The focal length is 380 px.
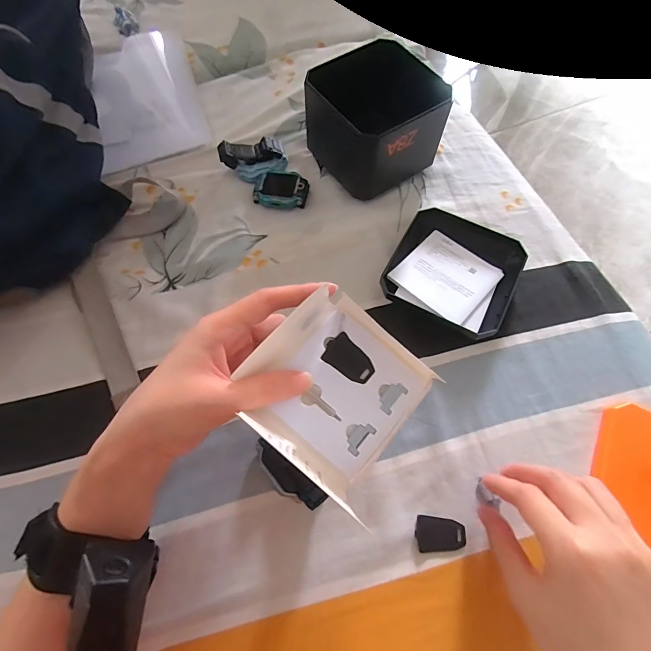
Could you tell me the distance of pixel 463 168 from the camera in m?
0.409

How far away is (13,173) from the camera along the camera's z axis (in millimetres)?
272

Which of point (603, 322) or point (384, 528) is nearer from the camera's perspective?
point (384, 528)

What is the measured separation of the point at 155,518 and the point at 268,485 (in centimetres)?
8.2

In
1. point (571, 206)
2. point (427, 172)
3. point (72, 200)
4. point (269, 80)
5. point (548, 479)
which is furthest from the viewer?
point (571, 206)

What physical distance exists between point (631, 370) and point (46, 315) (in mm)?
505

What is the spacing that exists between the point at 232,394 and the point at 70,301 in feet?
0.771

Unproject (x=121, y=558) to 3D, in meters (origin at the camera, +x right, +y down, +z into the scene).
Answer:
(-0.103, 0.117, 0.192)

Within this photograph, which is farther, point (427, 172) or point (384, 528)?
point (427, 172)

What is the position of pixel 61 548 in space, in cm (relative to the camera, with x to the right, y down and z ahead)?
(-14.7, 12.4, 21.3)

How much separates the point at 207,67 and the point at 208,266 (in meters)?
0.308

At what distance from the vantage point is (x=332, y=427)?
237 millimetres

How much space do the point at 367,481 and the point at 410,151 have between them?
0.956 ft

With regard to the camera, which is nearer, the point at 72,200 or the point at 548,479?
the point at 548,479

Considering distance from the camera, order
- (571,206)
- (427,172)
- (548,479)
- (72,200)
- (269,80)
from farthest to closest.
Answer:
(571,206)
(269,80)
(427,172)
(72,200)
(548,479)

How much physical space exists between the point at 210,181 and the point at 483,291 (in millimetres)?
296

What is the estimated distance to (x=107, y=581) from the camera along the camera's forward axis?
178 mm

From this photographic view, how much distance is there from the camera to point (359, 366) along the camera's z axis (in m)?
0.247

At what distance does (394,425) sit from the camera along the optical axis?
241 millimetres

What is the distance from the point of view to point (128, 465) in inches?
8.45

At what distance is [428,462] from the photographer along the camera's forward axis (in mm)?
287

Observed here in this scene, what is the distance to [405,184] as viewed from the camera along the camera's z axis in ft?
1.306

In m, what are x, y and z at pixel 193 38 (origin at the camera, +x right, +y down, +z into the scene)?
(-0.179, -0.389, 0.517)
